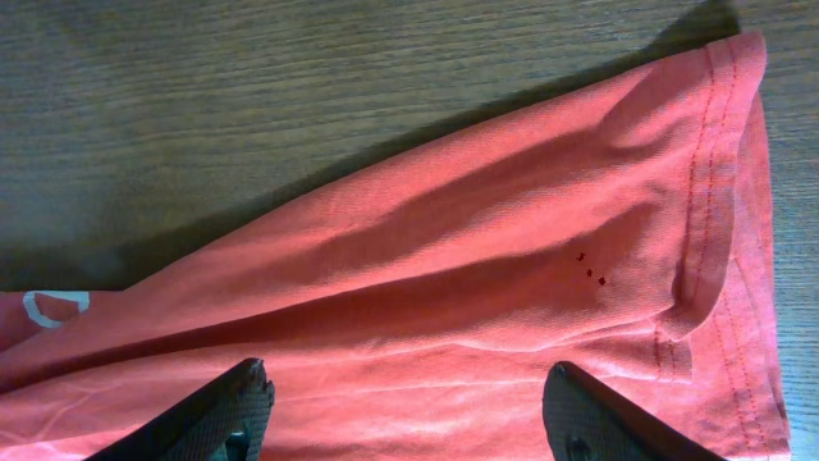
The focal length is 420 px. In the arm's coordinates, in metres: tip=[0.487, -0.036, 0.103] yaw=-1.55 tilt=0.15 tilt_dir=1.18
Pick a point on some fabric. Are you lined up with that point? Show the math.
Fabric: at (553, 238)
Where the gripper would land: (437, 233)
Error right in the picture ≈ 0.051 m
Error up in the picture ≈ -0.003 m
Picture right, in the arm's axes = (cos(yaw), sin(yaw)) = (cos(-1.55), sin(-1.55)) = (0.021, -1.000)
Picture up, in the arm's axes = (-sin(yaw), cos(yaw)) = (1.000, 0.021)
Move = error right · picture right + error up · picture up = 0.051 · (0.021, -1.000) + (-0.003) · (1.000, 0.021) = (-0.002, -0.051) m
Goal = tip + move = (0.487, -0.036) + (-0.002, -0.051) = (0.485, -0.087) m
Distance to move = √((-0.002)² + (-0.051)²) = 0.051 m
Lined up (within 0.02 m)? 0.051 ≥ 0.02, so no
